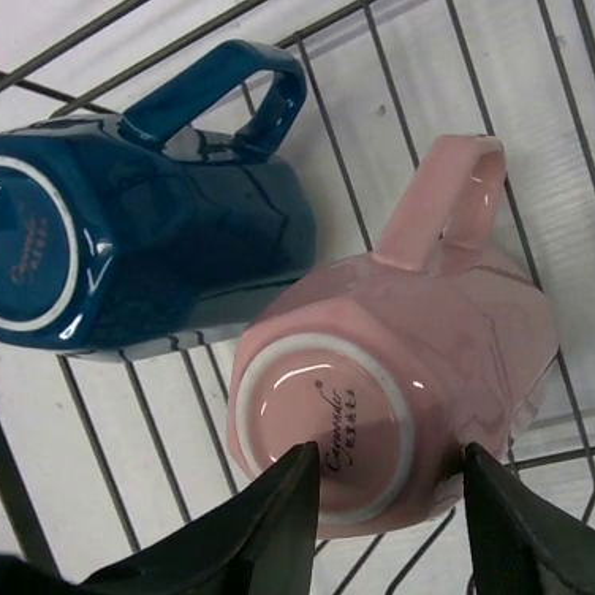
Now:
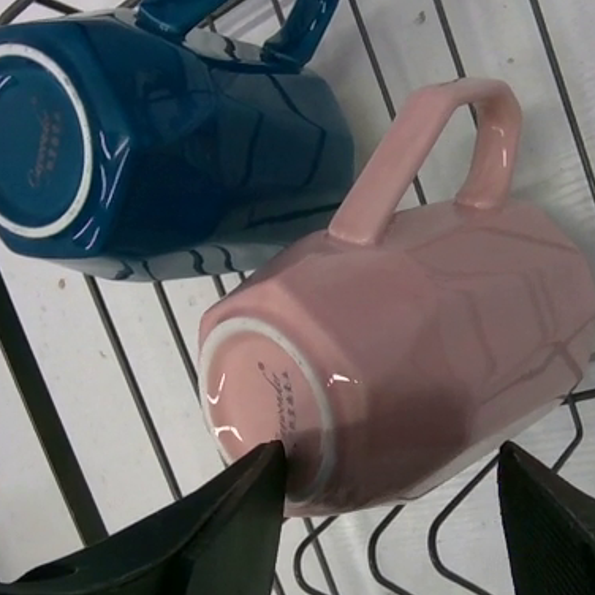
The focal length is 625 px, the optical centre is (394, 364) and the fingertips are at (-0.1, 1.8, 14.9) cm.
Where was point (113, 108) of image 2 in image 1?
[98, 217]
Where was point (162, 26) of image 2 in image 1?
[143, 135]
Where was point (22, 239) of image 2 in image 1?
[6, 332]
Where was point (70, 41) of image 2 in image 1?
[57, 155]
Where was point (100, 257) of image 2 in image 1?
[82, 348]
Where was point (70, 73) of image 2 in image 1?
[57, 184]
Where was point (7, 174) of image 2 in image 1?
out of view
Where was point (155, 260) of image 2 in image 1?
[132, 344]
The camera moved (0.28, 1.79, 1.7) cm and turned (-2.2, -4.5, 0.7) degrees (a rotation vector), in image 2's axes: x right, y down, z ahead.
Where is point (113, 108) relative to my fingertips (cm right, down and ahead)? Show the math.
Same point in image 1: (98, 217)
Lens distortion: small
Without the rotation = (98, 217) rotated by (2.2, 4.5, -0.7) degrees = (152, 200)
Shift in y = 200 - 108 = 92 px
Pixels from centre = 200 - 364 = -164 px
Depth = (focal length * move down - pixels from centre * move ahead) / shift = (625 * 1.79 - (-164) * 1.7) / 92 = (1118.75 - (-278.8)) / 92 = 1397.55 / 92 = 15.2 cm
Right of the camera = (x - centre x) * depth / focal length = (113 - 394) * 15.2 / 625 = -6.8 cm
Down from the camera = (y - centre y) * depth / focal length = (108 - 364) * 15.2 / 625 = -6.2 cm
Offset = (right, down, depth) - fingertips = (-6.8, -6.2, 15.2) - (-0.1, 1.8, 14.9) = (-6.7, -8.0, 0.3) cm
Is that point where the fingertips would close? no
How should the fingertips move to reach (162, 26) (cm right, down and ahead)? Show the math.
Same point in image 1: (143, 135)
Lens distortion: small
Without the rotation = (143, 135) rotated by (2.2, 4.5, -0.7) degrees = (192, 117)
Shift in y = 117 - 26 = 91 px
Pixels from centre = 117 - 364 = -247 px
Depth = (focal length * move down - pixels from centre * move ahead) / shift = (625 * 1.79 - (-247) * 1.7) / 91 = (1118.75 - (-419.9)) / 91 = 1538.65 / 91 = 16.9 cm
Right of the camera ~ -6.4 cm
Down from the camera ~ -9.3 cm
Offset = (right, down, depth) - fingertips = (-6.4, -9.3, 16.9) - (-0.1, 1.8, 14.9) = (-6.3, -11.1, 2.0) cm
Is that point where the fingertips would close? no
